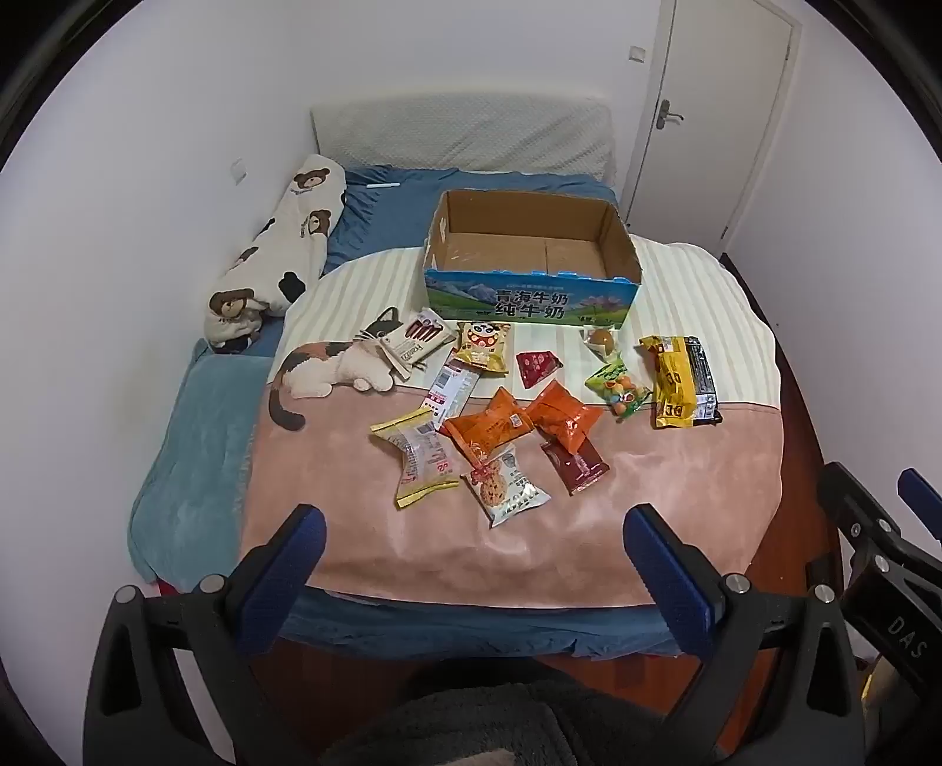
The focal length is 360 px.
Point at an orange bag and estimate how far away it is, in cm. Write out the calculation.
Pixel: (557, 413)
Endpoints: (535, 399), (587, 431)
Apparent size = sqrt((587 - 535)^2 + (431 - 399)^2) = 61 px
Actual size: about 9.0 cm
Depth = focal length * actual size / apparent size = 360 * 9.0 / 61 = 53.1 cm
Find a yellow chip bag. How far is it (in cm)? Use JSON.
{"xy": [685, 392], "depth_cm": 47.4}
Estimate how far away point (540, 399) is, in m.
0.526
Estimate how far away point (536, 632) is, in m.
0.606
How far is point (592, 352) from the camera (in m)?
0.562
